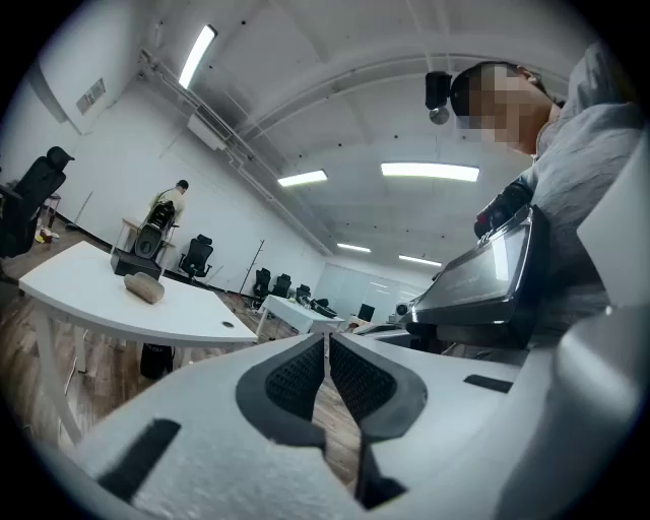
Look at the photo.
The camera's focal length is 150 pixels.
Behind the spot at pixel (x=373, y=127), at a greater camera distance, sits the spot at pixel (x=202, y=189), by 0.71 m.
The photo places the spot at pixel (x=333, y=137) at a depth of 2.35 m.
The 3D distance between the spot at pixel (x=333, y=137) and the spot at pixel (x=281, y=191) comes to 2.22 m.
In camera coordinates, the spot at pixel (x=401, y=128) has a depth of 1.74 m.
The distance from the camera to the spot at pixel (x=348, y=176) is 3.17 m.
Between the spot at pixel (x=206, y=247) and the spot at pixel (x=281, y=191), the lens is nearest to the spot at pixel (x=206, y=247).
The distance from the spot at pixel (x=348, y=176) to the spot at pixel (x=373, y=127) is 1.30 m.
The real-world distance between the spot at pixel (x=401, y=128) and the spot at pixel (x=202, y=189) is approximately 3.91 m.
